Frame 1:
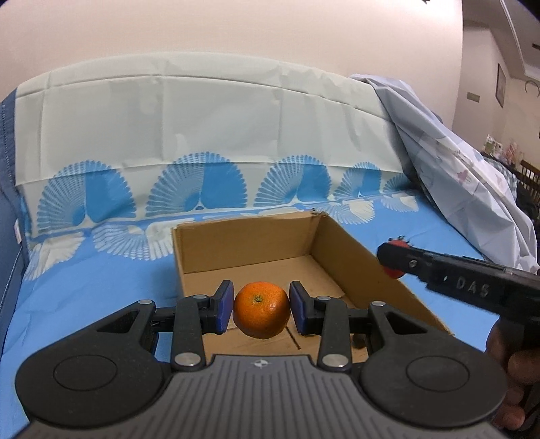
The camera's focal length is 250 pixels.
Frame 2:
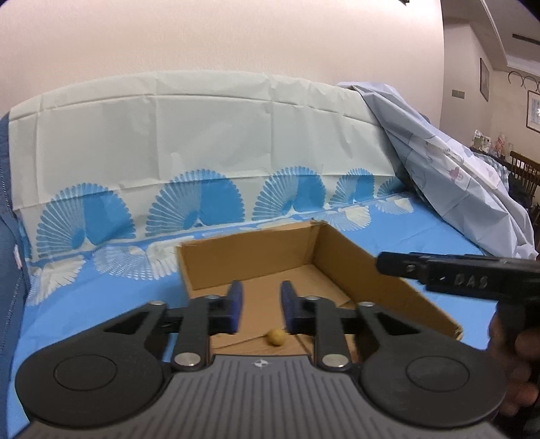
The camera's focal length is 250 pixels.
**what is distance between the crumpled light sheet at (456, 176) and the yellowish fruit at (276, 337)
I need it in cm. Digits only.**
87.9

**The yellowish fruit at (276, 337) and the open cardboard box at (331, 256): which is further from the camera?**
open cardboard box

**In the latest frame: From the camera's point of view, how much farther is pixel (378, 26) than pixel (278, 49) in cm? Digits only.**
15.4

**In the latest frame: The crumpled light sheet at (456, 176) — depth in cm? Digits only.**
72.9

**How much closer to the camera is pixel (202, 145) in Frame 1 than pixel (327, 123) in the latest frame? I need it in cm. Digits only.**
18.6

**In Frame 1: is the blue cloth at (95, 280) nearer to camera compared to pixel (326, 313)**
no

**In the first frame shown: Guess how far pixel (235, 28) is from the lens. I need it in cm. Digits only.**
60.9

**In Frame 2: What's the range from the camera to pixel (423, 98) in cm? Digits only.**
129.1

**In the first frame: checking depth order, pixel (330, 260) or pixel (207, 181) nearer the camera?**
pixel (330, 260)

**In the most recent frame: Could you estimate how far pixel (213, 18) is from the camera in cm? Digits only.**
58.7

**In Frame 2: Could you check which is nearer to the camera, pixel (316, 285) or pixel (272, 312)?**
pixel (272, 312)

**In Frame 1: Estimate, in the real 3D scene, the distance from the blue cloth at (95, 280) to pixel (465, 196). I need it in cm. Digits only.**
113.7

